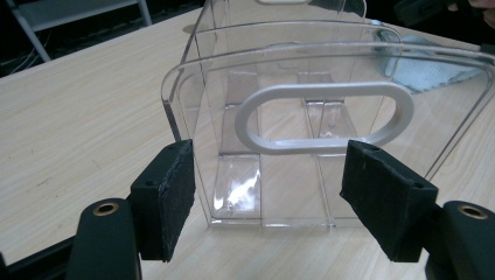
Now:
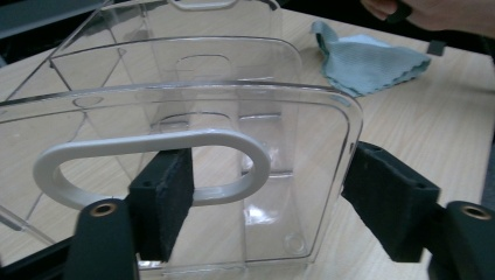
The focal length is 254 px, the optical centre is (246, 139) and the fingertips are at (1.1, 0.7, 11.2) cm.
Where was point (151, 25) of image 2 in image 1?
[229, 15]
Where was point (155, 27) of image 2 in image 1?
[233, 17]
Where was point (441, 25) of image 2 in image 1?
out of view
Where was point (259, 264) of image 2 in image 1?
[344, 223]
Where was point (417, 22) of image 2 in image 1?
[484, 22]
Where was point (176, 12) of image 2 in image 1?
[255, 5]
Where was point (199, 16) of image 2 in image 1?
[277, 12]
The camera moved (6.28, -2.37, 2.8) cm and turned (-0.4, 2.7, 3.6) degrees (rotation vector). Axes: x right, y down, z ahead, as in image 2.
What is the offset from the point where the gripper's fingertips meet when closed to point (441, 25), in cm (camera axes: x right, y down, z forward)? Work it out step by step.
In image 1: out of view, so can't triangulate
Depth by eye ~ 24.9 cm
Right of the camera ~ 19.4 cm
Down from the camera ~ -11.4 cm
Offset = (right, down, depth) - fingertips = (19.4, -11.4, 24.9) - (1.1, 0.7, 11.2) = (18.3, -12.1, 13.7) cm
Between the fingers? no
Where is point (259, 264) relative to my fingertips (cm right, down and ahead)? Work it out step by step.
In image 1: (344, 223)
Lens distortion: small
Corrected for the turn = (344, 223) rotated by (0.4, -2.7, -3.6) degrees = (335, 214)
Parallax in x = 335 - 259 = 76 px
Pixels from centre = 335 - 246 = 89 px
Depth = (focal length * move right - pixels from centre * move ahead) / parallax = (254 * 6.28 - 89 * 2.8) / 76 = (1595.12 - 249.2) / 76 = 1345.92 / 76 = 17.7 cm
Right of the camera = (x - centre x) * depth / focal length = (259 - 246) * 17.7 / 254 = 0.9 cm
Down from the camera = (y - centre y) * depth / focal length = (264 - 139) * 17.7 / 254 = 8.7 cm
Offset = (right, down, depth) - fingertips = (0.9, 8.7, 17.7) - (1.1, 0.7, 11.2) = (-0.2, 8.0, 6.5) cm
Between the fingers? no
